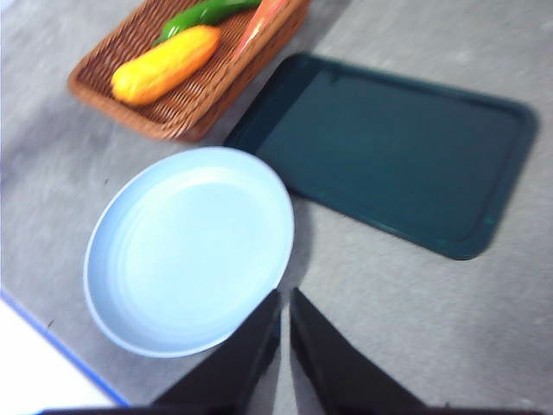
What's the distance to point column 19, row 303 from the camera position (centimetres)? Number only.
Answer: 39
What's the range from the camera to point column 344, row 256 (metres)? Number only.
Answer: 0.33
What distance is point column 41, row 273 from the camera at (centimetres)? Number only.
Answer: 40
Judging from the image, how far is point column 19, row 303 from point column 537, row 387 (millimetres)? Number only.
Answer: 450
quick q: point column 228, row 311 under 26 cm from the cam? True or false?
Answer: False
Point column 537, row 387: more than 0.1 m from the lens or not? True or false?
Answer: True
